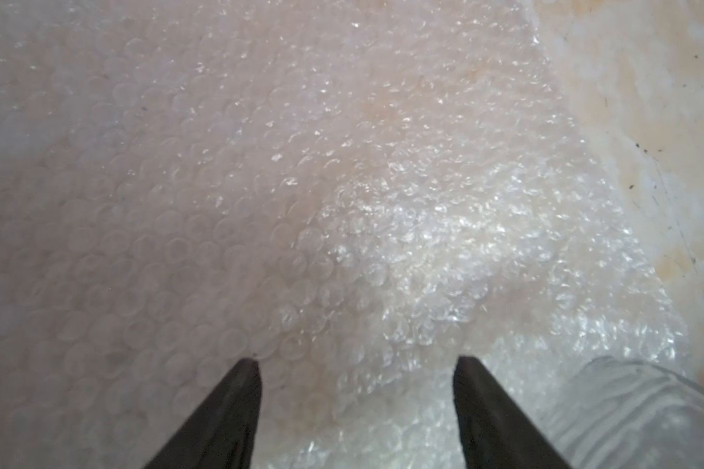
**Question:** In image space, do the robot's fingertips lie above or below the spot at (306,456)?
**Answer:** Above

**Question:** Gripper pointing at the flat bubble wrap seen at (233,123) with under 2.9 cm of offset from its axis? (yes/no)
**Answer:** No

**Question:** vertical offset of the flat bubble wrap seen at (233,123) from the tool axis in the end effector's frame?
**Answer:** 46 mm up

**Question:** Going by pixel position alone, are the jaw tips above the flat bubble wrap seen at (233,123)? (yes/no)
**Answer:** No

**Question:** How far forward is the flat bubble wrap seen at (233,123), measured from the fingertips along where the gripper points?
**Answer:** About 74 mm

